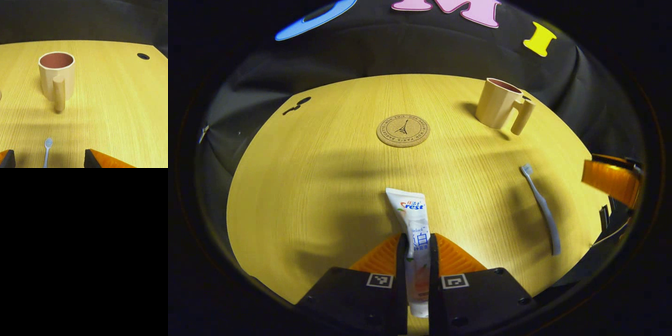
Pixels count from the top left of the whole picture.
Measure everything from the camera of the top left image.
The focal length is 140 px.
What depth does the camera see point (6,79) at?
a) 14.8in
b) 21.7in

a

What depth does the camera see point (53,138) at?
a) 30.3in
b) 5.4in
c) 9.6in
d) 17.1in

c

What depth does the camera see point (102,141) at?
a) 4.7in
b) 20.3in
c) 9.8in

c

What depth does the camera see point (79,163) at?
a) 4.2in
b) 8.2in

b

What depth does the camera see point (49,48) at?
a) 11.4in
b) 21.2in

b

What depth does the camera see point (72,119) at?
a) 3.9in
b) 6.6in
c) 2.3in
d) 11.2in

d

